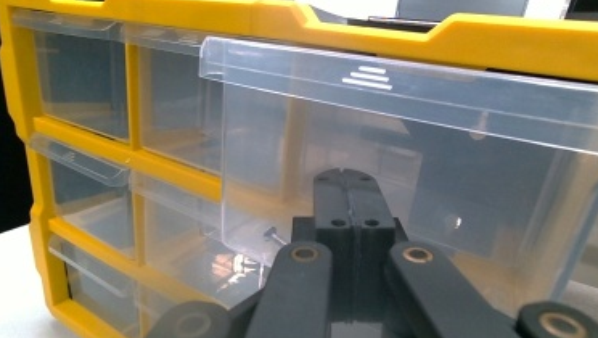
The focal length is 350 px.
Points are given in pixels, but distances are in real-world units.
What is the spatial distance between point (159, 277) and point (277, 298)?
0.238 m

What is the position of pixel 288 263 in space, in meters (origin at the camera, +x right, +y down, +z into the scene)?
(-0.002, 0.019, 0.069)

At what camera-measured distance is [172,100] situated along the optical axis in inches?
8.67

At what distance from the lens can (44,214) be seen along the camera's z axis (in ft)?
1.059

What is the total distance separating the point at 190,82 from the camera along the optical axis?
0.209 m

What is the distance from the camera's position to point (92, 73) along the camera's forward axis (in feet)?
0.887

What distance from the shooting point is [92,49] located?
26.4 centimetres

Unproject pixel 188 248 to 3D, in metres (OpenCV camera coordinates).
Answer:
(-0.077, 0.056, 0.247)

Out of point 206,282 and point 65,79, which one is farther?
point 65,79

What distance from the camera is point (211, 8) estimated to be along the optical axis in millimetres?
179

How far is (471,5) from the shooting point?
202.5cm

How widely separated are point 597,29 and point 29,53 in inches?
14.04

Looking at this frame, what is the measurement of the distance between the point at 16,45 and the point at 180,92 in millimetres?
165

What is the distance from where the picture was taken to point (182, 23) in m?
0.192

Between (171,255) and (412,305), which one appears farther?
(171,255)

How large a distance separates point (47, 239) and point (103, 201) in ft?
0.307

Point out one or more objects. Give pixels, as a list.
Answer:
- drawer (421, 105)

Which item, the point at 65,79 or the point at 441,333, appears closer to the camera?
the point at 441,333
